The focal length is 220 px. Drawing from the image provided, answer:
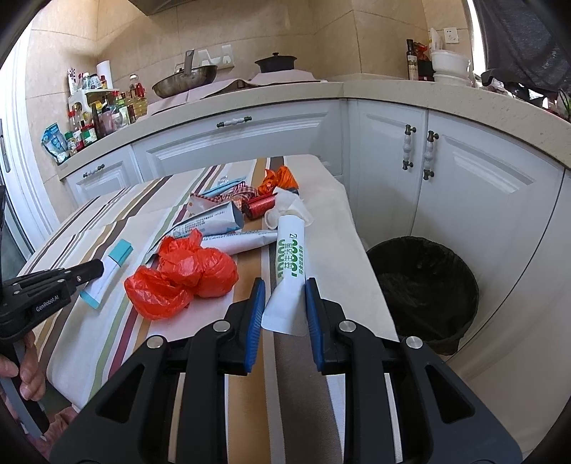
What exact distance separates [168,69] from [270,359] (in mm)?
1392

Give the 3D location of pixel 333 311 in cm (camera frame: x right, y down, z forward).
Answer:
(2.0, 3.4, 8.7)

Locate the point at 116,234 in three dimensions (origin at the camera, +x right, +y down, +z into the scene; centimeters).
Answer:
(-28.3, 0.7, 28.9)

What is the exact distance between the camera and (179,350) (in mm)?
64

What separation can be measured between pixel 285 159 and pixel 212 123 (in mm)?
361

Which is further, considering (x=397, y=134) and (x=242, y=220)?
(x=397, y=134)

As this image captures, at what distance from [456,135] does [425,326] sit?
39.0 centimetres

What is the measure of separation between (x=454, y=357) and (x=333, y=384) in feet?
1.884

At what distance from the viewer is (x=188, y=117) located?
604mm

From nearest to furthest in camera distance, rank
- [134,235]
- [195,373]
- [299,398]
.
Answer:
[195,373] → [299,398] → [134,235]

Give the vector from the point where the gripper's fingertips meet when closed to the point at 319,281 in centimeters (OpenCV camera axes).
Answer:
(2.7, 0.6, 4.7)

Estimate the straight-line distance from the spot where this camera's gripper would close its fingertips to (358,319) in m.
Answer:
0.058

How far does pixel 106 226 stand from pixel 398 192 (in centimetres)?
73.0

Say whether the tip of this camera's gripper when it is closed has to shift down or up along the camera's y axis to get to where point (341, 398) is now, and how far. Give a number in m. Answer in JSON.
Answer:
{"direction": "down", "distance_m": 0.061}

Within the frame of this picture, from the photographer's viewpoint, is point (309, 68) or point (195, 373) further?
point (309, 68)

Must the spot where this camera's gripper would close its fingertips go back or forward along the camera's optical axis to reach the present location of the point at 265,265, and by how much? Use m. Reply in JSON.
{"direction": "forward", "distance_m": 0.071}

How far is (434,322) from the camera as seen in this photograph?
0.348m

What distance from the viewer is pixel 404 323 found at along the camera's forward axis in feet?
1.263

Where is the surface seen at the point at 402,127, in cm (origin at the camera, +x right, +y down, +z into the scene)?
(30.4, -27.0, 47.3)

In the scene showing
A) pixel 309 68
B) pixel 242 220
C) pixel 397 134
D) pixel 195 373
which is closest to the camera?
pixel 195 373

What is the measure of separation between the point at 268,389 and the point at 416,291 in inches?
18.68

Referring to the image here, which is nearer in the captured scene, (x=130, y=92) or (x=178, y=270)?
(x=178, y=270)

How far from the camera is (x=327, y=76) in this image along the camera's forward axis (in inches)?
38.36

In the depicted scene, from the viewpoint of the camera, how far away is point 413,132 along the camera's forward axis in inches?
16.96

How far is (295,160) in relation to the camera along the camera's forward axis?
0.452 meters

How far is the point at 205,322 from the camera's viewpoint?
153mm

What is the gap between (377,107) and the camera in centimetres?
54.7
